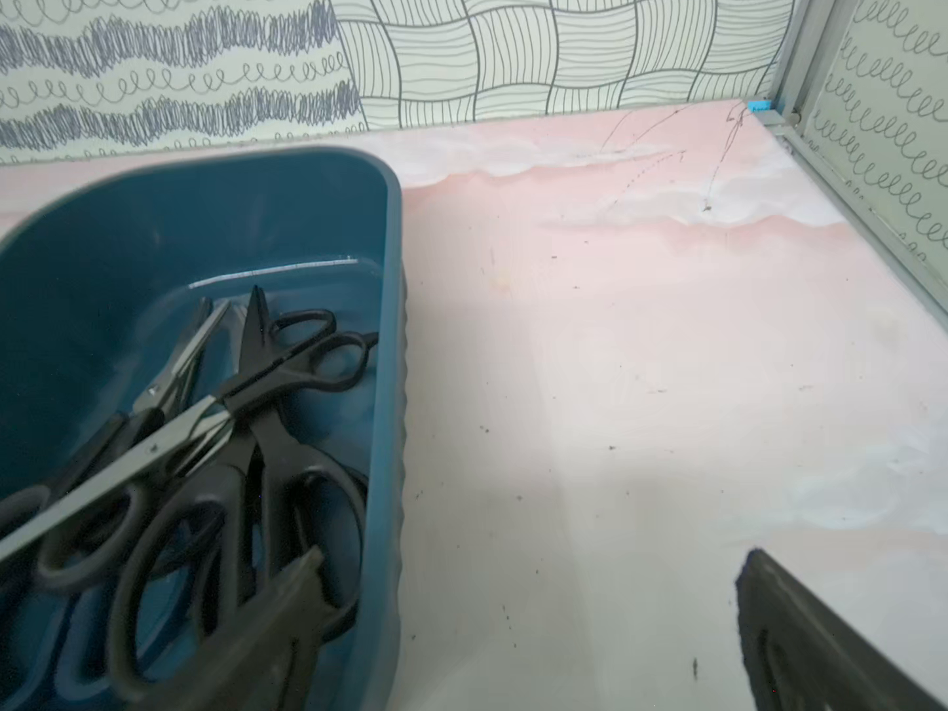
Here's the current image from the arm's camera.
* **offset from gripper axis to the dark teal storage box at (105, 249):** 21 cm left; 2 cm up
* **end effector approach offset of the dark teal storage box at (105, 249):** 15 cm
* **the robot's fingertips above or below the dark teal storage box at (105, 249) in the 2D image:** below
